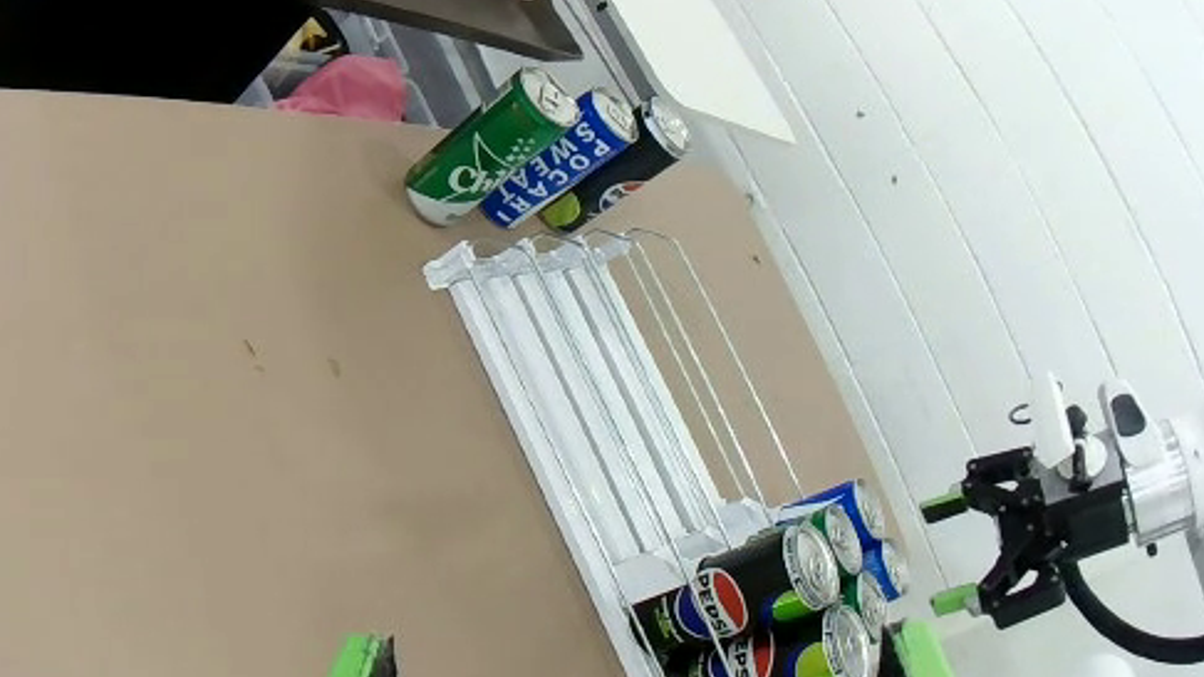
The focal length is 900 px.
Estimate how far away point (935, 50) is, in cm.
171.6
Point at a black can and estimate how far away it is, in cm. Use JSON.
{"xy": [662, 142], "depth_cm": 68.4}
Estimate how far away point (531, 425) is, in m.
0.611
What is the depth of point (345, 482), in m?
0.485
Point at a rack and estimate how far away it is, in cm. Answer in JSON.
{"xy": [608, 353], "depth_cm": 72.9}
